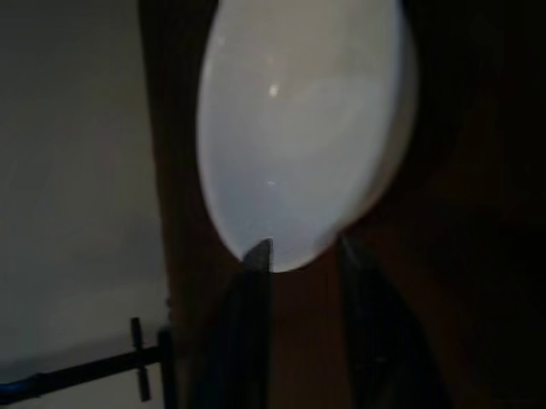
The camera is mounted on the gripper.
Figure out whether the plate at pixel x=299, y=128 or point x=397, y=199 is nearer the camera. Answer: point x=397, y=199
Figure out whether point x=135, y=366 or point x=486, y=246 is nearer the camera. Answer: point x=486, y=246
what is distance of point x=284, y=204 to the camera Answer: 7.8 inches
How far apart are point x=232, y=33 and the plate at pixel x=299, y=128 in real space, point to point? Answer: 2.7 inches
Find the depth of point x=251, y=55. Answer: 8.0 inches
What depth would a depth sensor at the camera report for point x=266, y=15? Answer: 7.5 inches
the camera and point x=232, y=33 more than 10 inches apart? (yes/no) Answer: no
